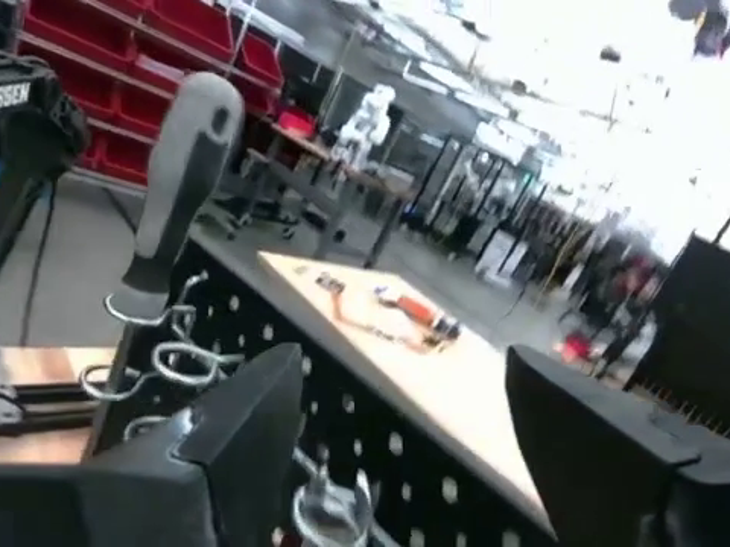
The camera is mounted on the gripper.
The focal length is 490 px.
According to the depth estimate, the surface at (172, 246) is 0.2 meters from the camera.
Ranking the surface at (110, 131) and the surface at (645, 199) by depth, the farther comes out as the surface at (645, 199).
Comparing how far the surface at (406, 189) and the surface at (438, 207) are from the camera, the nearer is the surface at (406, 189).
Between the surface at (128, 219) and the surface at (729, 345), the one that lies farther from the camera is the surface at (128, 219).
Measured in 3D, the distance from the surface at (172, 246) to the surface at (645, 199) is 5.5 meters.
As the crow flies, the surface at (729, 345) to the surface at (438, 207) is 3.9 meters.
